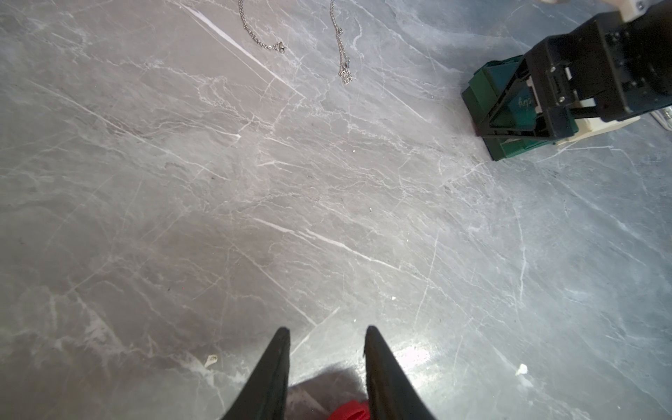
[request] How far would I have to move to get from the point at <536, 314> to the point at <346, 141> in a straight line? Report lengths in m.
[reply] About 0.23 m.
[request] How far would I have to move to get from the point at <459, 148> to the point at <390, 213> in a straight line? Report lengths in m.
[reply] About 0.11 m.
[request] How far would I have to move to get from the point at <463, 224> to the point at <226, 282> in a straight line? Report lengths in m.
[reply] About 0.21 m.
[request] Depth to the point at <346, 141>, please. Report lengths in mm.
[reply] 216 mm, roughly.
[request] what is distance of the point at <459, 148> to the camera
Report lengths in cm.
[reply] That's 24 cm.
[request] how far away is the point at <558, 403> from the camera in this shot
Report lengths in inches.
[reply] 8 in.
